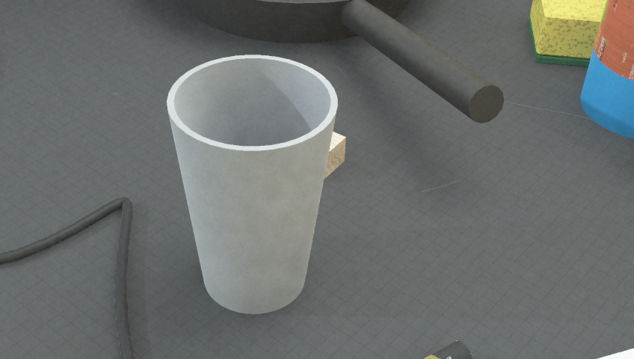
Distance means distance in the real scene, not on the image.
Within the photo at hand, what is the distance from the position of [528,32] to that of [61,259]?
0.389 meters

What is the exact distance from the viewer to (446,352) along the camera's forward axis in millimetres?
401

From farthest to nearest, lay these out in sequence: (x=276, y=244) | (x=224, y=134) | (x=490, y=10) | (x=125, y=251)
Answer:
(x=490, y=10)
(x=125, y=251)
(x=224, y=134)
(x=276, y=244)

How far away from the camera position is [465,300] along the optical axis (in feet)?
1.464

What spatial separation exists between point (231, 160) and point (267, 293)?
0.090 metres

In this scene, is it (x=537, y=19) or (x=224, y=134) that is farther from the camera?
(x=537, y=19)

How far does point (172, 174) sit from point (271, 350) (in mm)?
144

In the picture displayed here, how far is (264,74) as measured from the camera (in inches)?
16.36

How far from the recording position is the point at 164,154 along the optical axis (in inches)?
20.88

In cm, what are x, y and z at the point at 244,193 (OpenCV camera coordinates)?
(-3.1, 0.6, 37.3)

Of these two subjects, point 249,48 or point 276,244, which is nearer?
point 276,244

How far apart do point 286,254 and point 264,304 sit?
0.035 metres

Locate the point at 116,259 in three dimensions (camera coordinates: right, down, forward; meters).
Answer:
(-0.104, 0.041, 0.454)

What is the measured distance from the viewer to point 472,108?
466 millimetres

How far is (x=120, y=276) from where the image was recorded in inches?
17.40

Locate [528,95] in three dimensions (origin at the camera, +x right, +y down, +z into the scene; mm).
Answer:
(143, -57, 596)

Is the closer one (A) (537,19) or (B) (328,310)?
(B) (328,310)

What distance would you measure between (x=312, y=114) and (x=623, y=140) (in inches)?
9.70

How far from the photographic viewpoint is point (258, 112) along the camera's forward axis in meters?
0.427

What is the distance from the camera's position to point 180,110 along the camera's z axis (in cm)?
39.4

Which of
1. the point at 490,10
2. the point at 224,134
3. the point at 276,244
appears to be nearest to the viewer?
the point at 276,244

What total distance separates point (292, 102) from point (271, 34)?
0.222m

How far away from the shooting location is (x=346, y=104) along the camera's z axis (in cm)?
57.9
